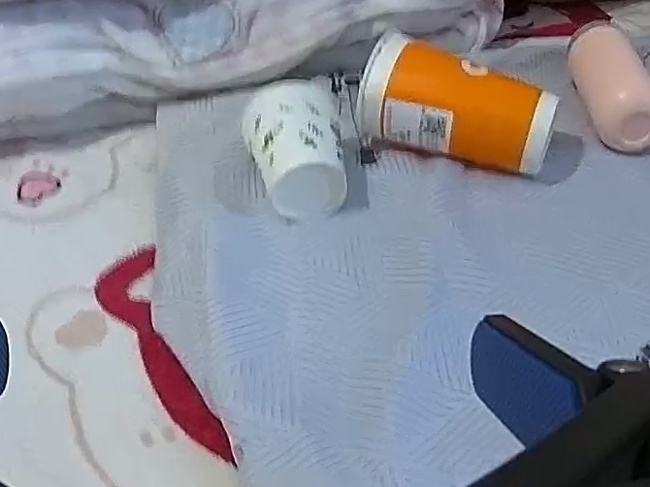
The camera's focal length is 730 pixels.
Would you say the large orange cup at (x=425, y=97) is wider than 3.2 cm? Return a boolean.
true
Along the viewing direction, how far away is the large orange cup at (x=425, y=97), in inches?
about 19.4 in
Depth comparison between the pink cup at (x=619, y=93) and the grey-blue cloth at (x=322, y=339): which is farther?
the pink cup
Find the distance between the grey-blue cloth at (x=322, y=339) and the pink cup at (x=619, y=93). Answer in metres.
about 0.288 m
